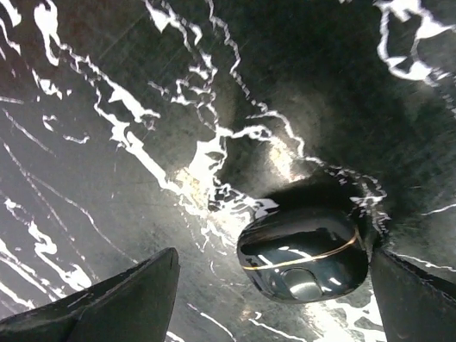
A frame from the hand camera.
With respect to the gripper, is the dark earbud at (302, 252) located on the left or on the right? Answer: right
